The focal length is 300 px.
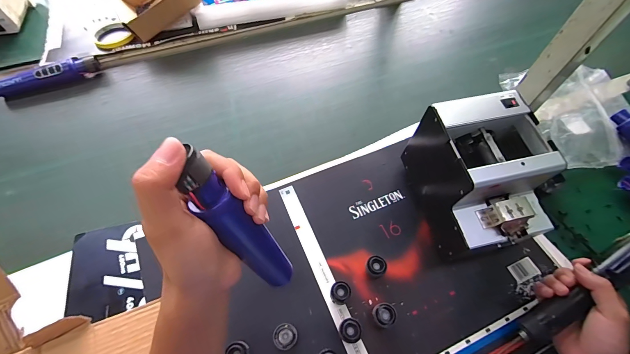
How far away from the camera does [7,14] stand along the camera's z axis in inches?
24.51

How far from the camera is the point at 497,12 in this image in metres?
0.728

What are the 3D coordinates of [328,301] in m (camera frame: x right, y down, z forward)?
(0.018, 0.172, 0.412)

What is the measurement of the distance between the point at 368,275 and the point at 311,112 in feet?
1.047

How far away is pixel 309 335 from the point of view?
1.290 ft

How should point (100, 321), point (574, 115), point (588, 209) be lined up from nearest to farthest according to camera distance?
1. point (100, 321)
2. point (588, 209)
3. point (574, 115)

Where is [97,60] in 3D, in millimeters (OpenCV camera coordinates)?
(-441, -236, 603)

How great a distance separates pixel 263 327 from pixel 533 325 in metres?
0.336

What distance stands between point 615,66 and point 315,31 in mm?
917

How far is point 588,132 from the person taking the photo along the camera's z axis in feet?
1.739

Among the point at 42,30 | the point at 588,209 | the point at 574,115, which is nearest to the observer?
the point at 588,209

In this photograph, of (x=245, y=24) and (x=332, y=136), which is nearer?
(x=332, y=136)

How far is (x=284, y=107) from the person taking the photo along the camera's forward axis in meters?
0.585

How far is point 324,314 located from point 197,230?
0.271 meters

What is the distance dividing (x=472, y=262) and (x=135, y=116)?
2.114ft

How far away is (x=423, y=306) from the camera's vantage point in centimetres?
41.0

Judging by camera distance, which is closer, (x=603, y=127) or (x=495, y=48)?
(x=603, y=127)

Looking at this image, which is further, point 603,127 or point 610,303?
point 603,127

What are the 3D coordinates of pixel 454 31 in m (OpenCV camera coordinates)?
(0.325, -0.339, 0.692)

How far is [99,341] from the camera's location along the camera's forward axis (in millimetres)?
379

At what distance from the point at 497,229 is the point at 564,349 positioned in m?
0.162

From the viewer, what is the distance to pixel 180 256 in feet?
0.627

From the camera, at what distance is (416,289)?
16.59 inches
